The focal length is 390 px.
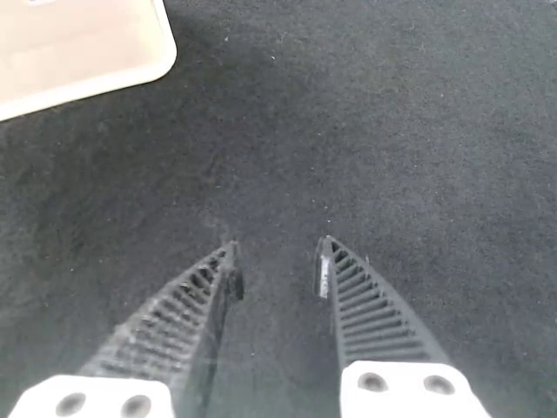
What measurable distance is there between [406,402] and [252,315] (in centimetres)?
10.1

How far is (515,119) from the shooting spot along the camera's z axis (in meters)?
0.201

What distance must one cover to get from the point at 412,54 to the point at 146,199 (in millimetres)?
160

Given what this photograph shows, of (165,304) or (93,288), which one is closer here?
(165,304)

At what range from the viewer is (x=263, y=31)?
8.82 inches

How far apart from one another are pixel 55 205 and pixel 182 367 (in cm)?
13.8

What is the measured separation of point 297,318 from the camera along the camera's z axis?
16.8cm

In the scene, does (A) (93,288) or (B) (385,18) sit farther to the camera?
(B) (385,18)

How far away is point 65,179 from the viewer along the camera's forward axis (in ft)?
0.635

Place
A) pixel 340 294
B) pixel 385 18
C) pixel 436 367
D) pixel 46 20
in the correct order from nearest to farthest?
pixel 436 367, pixel 340 294, pixel 46 20, pixel 385 18

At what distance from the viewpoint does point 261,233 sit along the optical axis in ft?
0.597

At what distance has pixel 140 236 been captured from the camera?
18.2 centimetres

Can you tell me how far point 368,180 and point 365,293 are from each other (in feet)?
0.301

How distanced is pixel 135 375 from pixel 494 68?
0.732 ft

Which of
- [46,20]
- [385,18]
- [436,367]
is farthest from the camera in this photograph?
[385,18]

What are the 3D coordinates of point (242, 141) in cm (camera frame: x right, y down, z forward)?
(-1.6, -3.1, 19.9)

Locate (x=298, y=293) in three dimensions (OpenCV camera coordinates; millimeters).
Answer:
(11, 39, 172)

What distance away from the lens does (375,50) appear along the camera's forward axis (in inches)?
8.56

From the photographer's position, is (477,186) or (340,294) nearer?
(340,294)

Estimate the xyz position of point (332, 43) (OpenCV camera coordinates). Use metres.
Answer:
(0.032, -0.089, 0.220)

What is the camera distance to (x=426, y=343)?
0.090 metres

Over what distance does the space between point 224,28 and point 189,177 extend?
9.4cm

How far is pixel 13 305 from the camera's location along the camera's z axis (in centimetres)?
17.3
